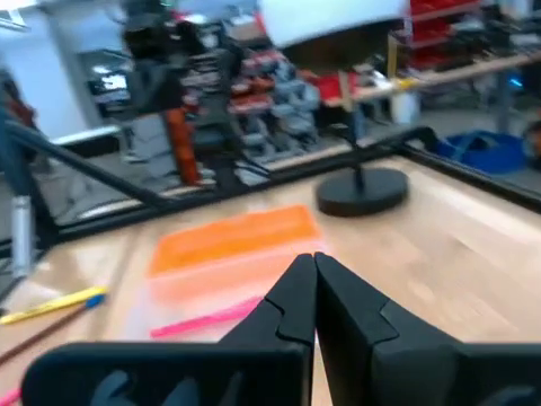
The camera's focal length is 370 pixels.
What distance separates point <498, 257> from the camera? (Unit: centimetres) Approximately 38.8 cm.
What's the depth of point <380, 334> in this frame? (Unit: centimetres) It's roughly 6.0 cm from the lens.
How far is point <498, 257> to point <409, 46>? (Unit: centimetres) ~350.0 cm
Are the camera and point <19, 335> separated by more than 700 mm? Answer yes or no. No
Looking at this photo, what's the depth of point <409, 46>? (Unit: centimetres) About 336.3 cm from the camera.
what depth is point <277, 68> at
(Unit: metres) 2.311 m, roughly.
